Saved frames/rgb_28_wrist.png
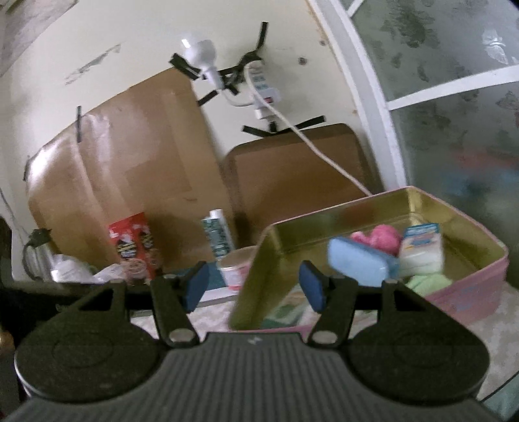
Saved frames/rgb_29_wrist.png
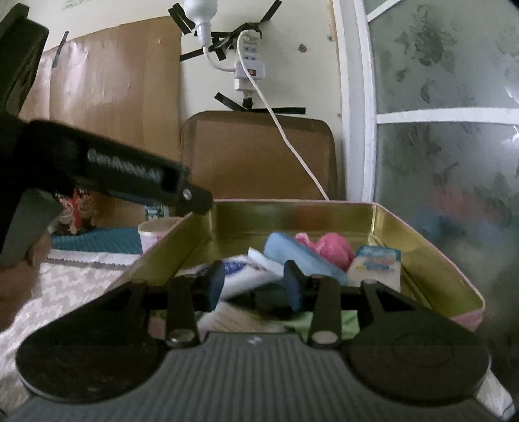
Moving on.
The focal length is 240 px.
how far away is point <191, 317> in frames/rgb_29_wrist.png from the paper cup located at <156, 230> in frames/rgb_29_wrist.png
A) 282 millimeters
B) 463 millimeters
A)

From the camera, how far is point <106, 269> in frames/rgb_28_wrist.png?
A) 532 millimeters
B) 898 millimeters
A)

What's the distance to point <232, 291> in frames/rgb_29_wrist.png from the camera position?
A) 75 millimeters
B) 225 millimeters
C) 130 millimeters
B)

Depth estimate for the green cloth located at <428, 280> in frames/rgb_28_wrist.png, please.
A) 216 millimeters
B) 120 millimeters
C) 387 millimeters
A)

